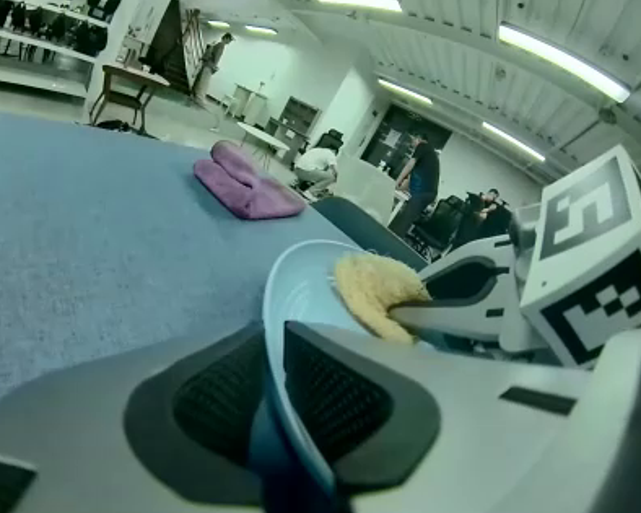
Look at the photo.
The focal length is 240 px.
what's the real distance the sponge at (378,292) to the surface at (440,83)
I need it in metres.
4.56 m
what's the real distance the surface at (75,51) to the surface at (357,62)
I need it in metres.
4.00 m
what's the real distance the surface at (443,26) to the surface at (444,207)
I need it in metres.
2.20 m
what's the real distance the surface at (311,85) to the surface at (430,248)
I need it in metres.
3.20 m
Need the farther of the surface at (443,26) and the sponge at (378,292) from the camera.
The surface at (443,26)
